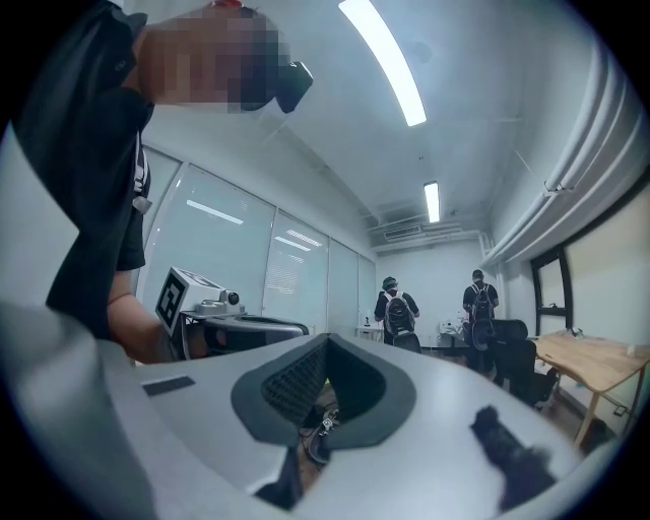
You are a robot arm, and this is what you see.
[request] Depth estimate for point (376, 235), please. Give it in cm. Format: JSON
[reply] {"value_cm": 439.9}
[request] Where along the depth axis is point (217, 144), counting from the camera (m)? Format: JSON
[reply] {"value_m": 1.397}
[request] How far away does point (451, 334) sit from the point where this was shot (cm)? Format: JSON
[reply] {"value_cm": 262.2}
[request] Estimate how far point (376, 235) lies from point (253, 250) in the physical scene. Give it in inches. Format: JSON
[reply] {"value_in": 143.6}
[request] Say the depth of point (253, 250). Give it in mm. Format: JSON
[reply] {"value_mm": 1656}
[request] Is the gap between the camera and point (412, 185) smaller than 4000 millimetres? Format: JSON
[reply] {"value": true}
